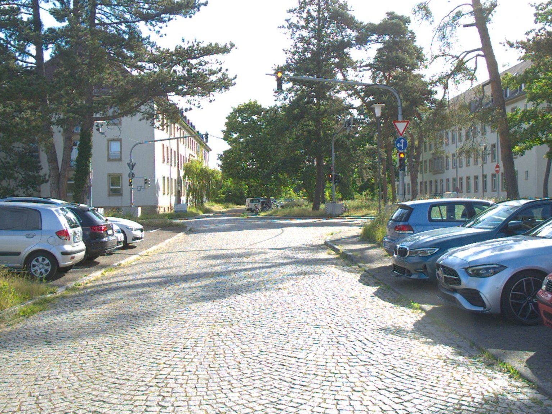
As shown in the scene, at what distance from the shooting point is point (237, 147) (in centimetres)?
6756

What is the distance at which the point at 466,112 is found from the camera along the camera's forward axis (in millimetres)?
32667

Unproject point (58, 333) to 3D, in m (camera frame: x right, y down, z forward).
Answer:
(-2.61, 1.44, 6.97)

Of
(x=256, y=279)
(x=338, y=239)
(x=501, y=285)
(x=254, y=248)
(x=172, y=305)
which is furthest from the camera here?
(x=338, y=239)

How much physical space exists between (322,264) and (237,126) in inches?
2214

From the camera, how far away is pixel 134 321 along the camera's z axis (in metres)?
7.48

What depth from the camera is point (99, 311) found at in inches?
330

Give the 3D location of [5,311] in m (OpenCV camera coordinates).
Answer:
(-3.88, 1.43, 8.32)

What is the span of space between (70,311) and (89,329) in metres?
1.66

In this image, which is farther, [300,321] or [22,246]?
[22,246]

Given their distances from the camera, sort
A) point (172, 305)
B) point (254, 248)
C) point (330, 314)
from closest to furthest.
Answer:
point (330, 314) → point (172, 305) → point (254, 248)

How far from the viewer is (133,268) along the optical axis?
13.8 meters

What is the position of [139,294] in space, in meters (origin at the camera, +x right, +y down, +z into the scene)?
(-2.26, 1.39, 9.66)

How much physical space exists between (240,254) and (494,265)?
32.4ft

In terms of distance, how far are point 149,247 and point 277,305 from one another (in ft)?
42.6

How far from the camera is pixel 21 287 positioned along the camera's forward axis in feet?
31.9

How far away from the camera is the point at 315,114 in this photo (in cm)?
5331

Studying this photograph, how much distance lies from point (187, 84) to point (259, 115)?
3854cm

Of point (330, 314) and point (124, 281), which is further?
point (124, 281)

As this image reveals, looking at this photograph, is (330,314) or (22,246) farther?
(22,246)

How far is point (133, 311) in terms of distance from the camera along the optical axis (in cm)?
825

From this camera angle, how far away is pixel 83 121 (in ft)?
89.8

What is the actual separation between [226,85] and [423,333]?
87.3 feet
